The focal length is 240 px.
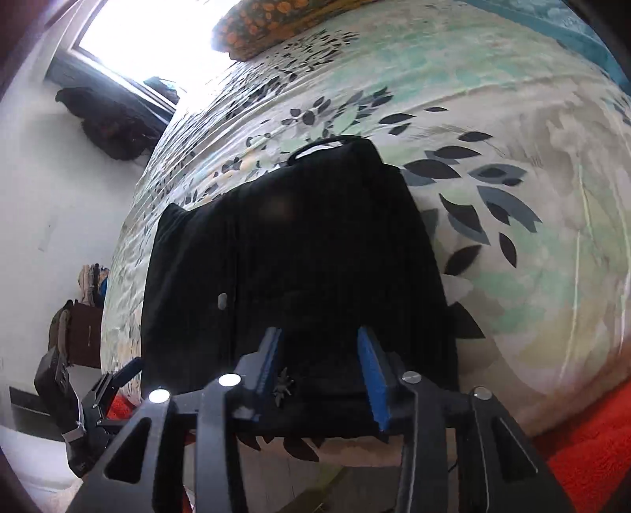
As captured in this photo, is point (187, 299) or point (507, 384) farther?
point (187, 299)

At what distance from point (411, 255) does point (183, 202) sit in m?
0.440

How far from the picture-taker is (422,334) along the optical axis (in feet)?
0.397

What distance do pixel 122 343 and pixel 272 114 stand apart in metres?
0.565

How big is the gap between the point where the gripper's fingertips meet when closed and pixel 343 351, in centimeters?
1.5

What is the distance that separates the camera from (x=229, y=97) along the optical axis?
0.562 m

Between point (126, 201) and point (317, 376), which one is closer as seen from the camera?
point (317, 376)

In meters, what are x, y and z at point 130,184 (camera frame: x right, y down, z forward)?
(-1.984, -0.913, 1.860)

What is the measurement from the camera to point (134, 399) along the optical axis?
0.299 meters

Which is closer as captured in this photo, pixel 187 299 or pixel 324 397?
pixel 324 397

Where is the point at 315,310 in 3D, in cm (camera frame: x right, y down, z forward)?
(-0.2, 2.3, 14.0)

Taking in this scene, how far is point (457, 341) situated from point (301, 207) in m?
0.133

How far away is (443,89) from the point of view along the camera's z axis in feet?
0.635

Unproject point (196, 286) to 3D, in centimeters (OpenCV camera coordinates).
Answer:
(-10.8, 1.3, 19.5)

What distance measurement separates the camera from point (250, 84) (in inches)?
20.54

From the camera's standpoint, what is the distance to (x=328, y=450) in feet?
0.482

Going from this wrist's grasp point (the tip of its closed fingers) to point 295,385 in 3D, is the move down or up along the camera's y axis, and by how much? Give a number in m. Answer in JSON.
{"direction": "down", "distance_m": 0.031}

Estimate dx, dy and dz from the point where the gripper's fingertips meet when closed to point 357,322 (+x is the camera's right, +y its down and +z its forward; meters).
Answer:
(0.020, -0.009, 0.001)

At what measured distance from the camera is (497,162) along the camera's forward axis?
0.460 feet

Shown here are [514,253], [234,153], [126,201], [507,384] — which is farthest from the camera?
[126,201]

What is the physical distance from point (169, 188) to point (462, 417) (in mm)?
657

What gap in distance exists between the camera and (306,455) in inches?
6.28

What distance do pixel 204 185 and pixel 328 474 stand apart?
24.95 inches

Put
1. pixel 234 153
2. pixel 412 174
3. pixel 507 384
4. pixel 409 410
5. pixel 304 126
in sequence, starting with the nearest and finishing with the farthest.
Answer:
pixel 409 410
pixel 507 384
pixel 412 174
pixel 304 126
pixel 234 153

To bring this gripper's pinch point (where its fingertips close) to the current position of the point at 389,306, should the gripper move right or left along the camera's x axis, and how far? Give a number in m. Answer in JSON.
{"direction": "right", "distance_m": 0.037}

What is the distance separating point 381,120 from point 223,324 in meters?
0.253

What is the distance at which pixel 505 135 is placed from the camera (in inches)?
5.45
